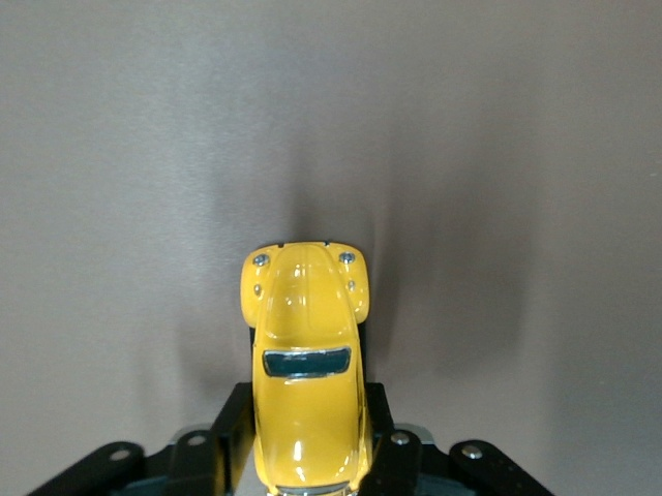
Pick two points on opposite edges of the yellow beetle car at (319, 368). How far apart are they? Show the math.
Actual size ≈ 3.8 cm
Opposite edges: (252, 369), (362, 368)
Apparent size = √((362 − 252)² + (369 − 368)²) = 110 px
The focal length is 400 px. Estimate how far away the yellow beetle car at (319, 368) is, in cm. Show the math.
Depth = focal length × actual size / apparent size = 400 × 3.8 / 110 = 13.8 cm
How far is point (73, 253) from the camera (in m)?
0.153
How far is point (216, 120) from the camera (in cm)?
14.9
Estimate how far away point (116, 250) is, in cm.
15.4
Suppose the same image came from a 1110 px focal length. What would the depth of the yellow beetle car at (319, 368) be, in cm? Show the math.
Depth = focal length × actual size / apparent size = 1110 × 3.8 / 110 = 38.3 cm
